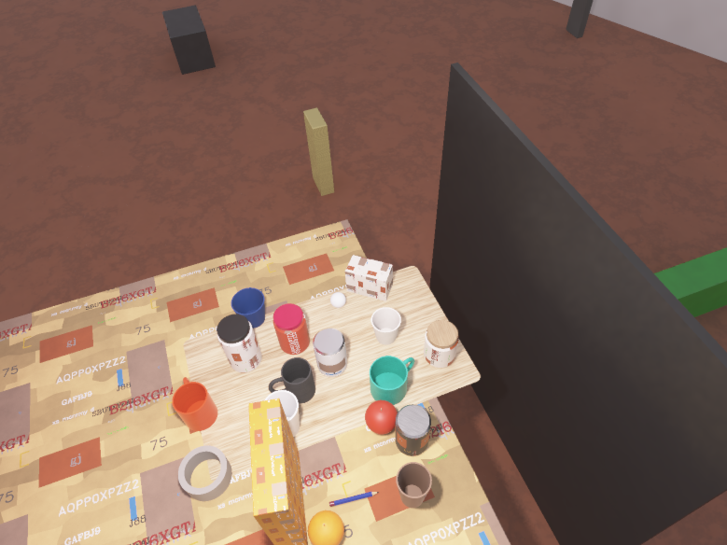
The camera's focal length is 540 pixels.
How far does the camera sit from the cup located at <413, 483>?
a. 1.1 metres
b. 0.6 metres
a. 1.1 metres
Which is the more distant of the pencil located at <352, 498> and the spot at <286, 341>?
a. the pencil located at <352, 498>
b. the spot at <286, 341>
b. the spot at <286, 341>
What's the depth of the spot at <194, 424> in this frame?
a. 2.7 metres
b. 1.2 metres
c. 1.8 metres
b. 1.2 metres
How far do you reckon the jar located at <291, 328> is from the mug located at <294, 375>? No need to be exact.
0.1 metres.
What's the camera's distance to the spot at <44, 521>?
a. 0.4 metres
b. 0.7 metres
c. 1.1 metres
c. 1.1 metres
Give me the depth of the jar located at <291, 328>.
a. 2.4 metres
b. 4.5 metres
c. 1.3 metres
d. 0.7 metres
c. 1.3 metres
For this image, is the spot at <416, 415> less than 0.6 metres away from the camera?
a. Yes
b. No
b. No
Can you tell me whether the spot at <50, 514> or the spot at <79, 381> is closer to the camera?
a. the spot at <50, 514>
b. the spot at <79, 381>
a. the spot at <50, 514>
